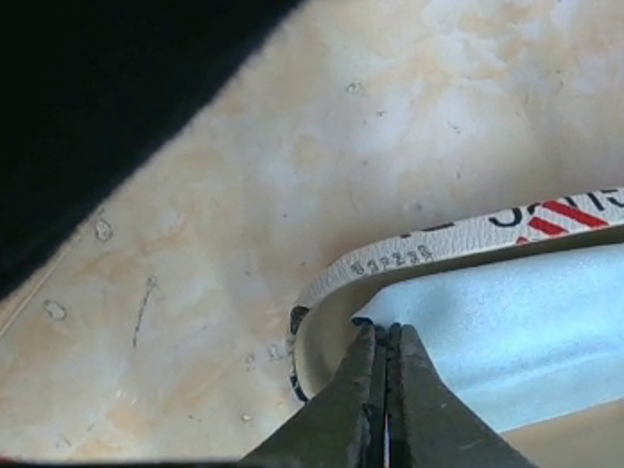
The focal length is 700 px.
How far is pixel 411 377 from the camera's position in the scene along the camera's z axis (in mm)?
111

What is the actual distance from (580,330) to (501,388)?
0.078 ft

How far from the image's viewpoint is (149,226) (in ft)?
0.637

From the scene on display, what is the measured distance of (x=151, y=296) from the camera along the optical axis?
0.193 meters

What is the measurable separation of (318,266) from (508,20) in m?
0.094

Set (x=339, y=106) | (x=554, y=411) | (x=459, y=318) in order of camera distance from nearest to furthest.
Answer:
(x=459, y=318), (x=554, y=411), (x=339, y=106)

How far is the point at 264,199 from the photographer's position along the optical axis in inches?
7.79

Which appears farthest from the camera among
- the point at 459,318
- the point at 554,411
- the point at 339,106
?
the point at 339,106

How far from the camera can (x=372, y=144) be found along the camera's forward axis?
202mm

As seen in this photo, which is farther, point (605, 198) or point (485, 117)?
point (485, 117)

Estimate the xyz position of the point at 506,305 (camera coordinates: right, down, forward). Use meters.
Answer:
(0.044, 0.016, 0.156)

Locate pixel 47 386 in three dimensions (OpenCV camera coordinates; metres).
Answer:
(-0.068, 0.040, 0.189)

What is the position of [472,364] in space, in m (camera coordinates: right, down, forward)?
(0.037, 0.030, 0.158)

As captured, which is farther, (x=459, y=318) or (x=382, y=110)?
(x=382, y=110)

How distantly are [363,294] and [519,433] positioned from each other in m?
0.073

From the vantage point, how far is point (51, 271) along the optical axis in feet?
0.627

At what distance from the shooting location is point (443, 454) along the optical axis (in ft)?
0.262

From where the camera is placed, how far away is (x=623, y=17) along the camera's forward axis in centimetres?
21.3

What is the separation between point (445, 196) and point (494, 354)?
6.0 cm

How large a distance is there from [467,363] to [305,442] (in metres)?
0.080

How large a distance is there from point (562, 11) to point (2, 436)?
200mm

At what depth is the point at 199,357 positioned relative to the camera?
0.634 feet

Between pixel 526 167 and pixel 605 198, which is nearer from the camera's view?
pixel 605 198
